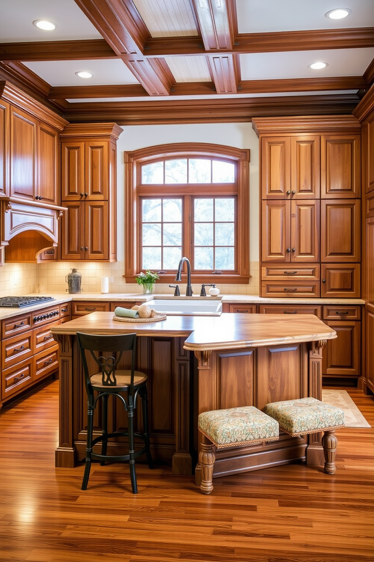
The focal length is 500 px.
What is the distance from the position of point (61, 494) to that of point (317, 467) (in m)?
1.65

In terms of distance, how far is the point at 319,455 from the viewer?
335 centimetres

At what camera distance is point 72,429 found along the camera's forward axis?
3.37 m

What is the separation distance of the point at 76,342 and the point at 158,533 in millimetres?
1350

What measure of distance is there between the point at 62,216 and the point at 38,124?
3.63 ft

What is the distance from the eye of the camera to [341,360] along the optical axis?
5.31 metres

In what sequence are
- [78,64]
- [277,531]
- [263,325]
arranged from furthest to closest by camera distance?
[78,64] → [263,325] → [277,531]

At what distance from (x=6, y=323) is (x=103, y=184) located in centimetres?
224

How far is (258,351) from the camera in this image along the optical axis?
128 inches

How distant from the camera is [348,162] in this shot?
17.9 ft

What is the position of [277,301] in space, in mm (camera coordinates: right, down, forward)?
(971, 220, 5344)

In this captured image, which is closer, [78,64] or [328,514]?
[328,514]

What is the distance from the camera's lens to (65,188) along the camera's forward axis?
19.4 feet

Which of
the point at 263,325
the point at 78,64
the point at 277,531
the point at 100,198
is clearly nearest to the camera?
the point at 277,531

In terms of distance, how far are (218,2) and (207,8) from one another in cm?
10

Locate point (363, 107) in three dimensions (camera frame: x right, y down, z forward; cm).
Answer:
(178, -174, 502)

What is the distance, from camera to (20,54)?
170 inches

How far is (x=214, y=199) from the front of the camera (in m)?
6.15

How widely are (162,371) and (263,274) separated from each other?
254 centimetres

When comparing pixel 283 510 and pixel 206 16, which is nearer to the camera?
pixel 283 510

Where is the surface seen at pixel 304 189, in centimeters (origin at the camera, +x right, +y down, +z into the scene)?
(129, -101, 552)

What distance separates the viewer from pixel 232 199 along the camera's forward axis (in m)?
6.12

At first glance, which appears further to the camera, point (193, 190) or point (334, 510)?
point (193, 190)
